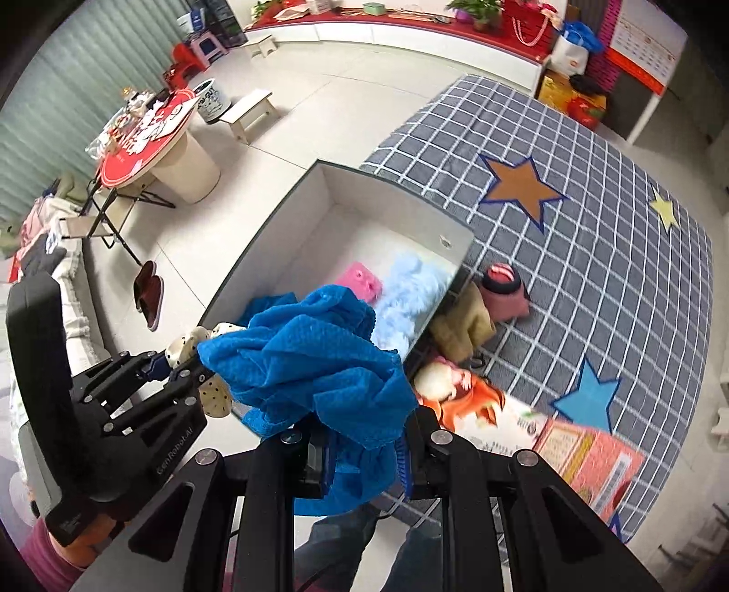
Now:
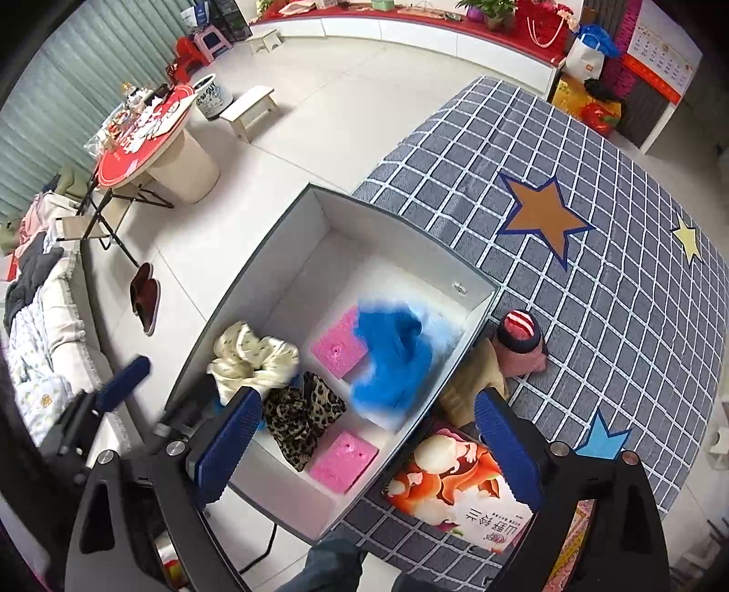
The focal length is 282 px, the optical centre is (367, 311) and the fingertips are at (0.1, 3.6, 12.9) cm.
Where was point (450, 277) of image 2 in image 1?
[438, 233]
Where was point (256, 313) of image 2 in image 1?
[266, 279]
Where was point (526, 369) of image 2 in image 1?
[512, 313]
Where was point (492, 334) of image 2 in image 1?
[478, 284]
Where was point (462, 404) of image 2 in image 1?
[455, 340]
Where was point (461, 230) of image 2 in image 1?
[447, 201]
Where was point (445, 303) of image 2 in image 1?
[435, 258]
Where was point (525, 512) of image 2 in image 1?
[524, 442]
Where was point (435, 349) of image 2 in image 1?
[427, 292]
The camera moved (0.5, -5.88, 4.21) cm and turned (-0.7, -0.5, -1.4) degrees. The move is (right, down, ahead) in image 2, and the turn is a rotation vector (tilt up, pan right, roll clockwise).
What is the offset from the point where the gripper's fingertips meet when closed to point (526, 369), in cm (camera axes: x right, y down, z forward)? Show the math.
Same point in image 1: (512, 313)
Lens distortion: too large to triangulate
Depth by eye: about 25.5 cm
Right of the camera: about 16.6 cm
Down from the camera: about 6.0 cm
From the fingertips = (right, down, depth) - fingertips = (16.6, 6.0, 25.5) - (0.1, 3.6, 12.9) = (16.5, 2.4, 12.6) cm
Between the fingers? no
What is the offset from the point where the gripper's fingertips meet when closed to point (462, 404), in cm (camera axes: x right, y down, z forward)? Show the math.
Same point in image 1: (455, 340)
Lens distortion: too large to triangulate
Depth by eye: about 24.2 cm
Right of the camera: about 8.9 cm
Down from the camera: about 8.8 cm
From the fingertips = (right, down, depth) - fingertips = (8.9, 8.8, 24.2) - (0.1, 3.6, 12.9) = (8.8, 5.2, 11.3) cm
Between the fingers? no
